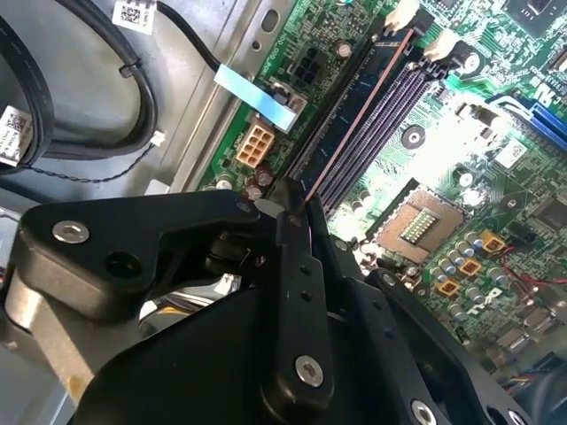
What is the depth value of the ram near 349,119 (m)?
It's roughly 0.147 metres from the lens.
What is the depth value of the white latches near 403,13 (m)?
It's roughly 0.129 metres from the lens.
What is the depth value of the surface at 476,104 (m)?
It's roughly 0.165 metres from the lens.
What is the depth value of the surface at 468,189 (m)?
It's roughly 0.188 metres from the lens.
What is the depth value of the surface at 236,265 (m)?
It's roughly 0.109 metres from the lens.
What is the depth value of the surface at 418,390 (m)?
It's roughly 0.068 metres from the lens.
